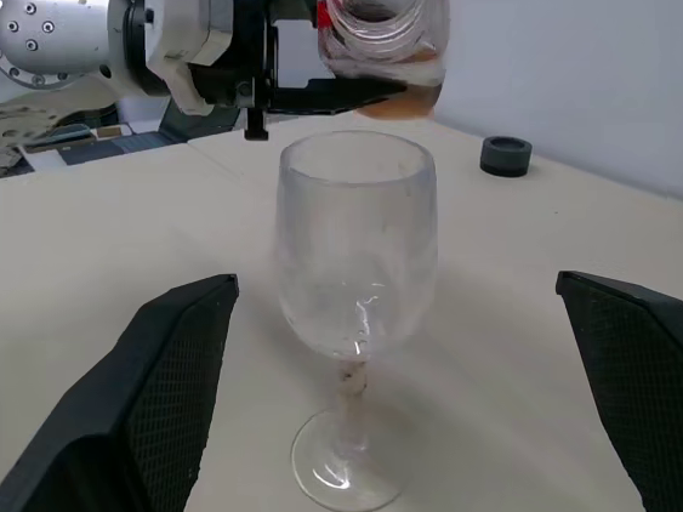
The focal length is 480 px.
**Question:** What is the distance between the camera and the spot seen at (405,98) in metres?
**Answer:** ~0.218 m.

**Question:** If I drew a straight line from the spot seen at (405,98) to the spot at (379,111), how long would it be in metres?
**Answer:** ~0.015 m.

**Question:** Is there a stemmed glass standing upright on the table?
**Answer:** Yes, a stemmed glass is standing upright on the table.

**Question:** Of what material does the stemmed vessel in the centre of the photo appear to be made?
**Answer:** Clear glass or plastic

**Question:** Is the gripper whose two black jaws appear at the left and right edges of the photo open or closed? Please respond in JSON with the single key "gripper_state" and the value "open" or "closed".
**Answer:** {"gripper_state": "open"}

